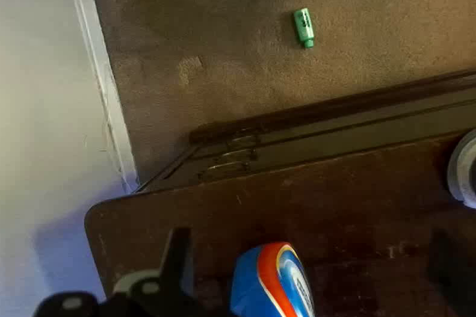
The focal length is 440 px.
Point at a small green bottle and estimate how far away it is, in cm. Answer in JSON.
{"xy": [302, 20], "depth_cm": 115.4}
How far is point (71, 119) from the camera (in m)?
1.030
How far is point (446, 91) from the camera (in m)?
0.985
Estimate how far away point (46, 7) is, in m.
1.008
